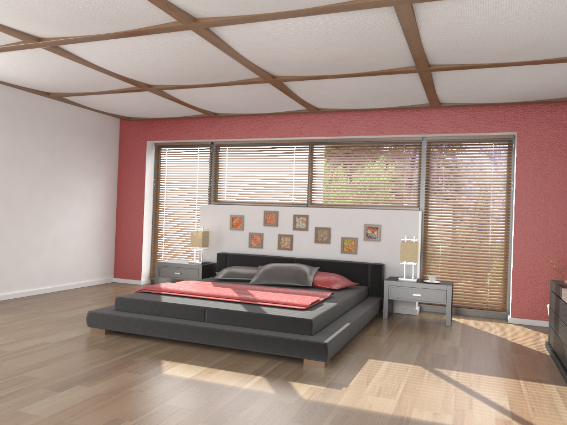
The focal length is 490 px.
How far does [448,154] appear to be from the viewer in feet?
19.1

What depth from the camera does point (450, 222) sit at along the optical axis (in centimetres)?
579

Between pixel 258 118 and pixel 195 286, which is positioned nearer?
pixel 195 286

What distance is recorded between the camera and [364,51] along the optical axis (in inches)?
144

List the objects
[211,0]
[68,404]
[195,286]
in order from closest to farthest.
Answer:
[68,404]
[211,0]
[195,286]

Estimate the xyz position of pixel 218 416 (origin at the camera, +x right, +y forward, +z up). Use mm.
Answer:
(-344, 2616, -1090)

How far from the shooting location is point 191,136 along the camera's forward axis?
6.90 meters

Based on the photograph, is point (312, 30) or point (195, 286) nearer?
point (312, 30)

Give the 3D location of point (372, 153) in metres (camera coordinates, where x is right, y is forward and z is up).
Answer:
(1.13, 6.21, 0.75)

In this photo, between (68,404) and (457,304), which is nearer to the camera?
(68,404)

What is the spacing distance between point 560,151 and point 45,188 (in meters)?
6.00

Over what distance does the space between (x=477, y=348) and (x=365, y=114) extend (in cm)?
304

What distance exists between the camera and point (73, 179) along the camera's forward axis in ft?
21.5

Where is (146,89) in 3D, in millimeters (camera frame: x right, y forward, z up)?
(-1442, 5168, 1297)

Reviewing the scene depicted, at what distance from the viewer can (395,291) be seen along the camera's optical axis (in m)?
5.32

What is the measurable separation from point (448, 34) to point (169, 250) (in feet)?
16.8

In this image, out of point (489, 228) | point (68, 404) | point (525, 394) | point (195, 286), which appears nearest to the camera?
point (68, 404)

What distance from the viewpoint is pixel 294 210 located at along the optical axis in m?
6.22

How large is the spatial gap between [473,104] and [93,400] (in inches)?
181

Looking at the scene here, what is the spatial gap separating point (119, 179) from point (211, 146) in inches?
60.3

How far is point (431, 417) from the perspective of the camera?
271cm

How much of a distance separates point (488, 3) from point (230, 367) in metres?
2.85

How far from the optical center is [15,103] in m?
5.68
